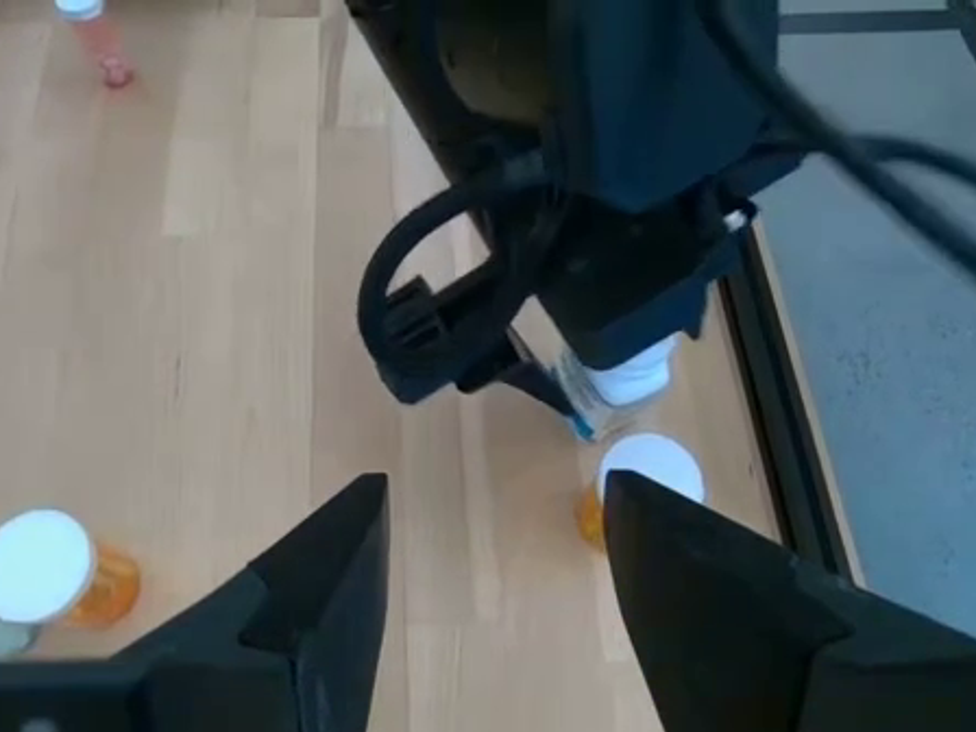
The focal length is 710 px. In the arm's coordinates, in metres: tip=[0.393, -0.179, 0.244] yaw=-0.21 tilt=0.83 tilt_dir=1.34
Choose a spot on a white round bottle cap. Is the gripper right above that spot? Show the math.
White round bottle cap: pixel (38, 558)
Where the gripper would land: (443, 669)
Offset right in the picture ≈ -0.169 m
Offset up in the picture ≈ 0.035 m
Picture right, in the arm's axes = (cos(yaw), sin(yaw)) = (cos(-0.21), sin(-0.21)) = (0.978, -0.208)
Picture up, in the arm's axes = (-sin(yaw), cos(yaw)) = (0.208, 0.978)
Move = offset right × picture right + offset up × picture up = -0.169 × (0.978, -0.208) + 0.035 × (0.208, 0.978) = (-0.158, 0.069) m
Target = tip + move = (0.393, -0.179) + (-0.158, 0.069) = (0.235, -0.110) m
Length of the move = √((-0.158)² + 0.069²) = 0.172 m
Lined up (within 0.02 m)? 0.172 ≥ 0.02, so no
